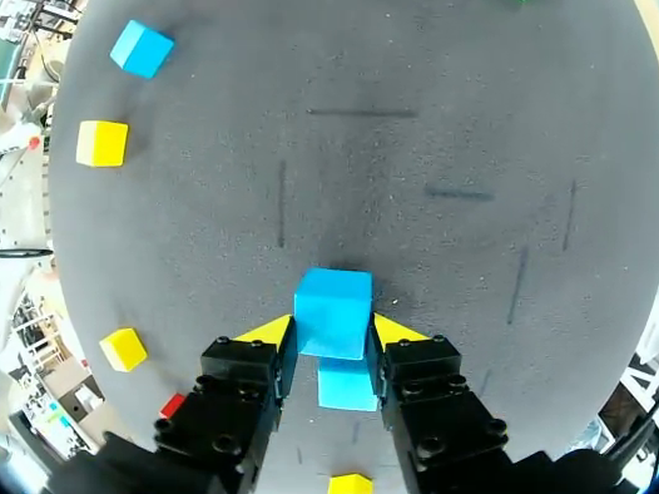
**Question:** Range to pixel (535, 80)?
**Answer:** 8.9 cm from the camera.

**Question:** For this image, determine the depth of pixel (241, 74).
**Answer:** Estimated at 11.5 cm.

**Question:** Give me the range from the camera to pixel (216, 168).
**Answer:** Maybe 13.1 cm.

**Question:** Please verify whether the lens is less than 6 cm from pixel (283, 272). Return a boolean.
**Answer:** false

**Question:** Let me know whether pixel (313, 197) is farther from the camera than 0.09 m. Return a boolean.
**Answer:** true

